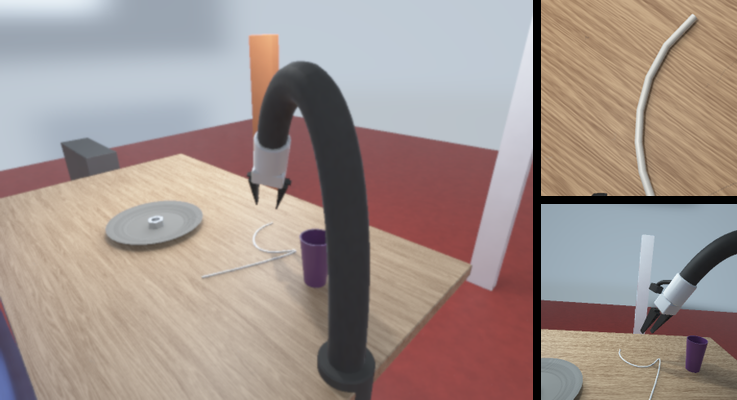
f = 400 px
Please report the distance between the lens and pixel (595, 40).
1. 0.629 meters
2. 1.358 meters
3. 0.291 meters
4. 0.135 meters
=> 3
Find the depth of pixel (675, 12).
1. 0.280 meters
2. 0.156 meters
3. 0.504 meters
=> 1
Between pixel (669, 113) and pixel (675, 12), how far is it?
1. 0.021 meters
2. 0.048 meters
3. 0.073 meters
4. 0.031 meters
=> 3
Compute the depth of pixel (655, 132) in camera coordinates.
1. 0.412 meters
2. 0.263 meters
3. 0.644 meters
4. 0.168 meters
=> 2
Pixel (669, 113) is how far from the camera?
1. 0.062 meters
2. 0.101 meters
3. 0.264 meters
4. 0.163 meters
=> 3
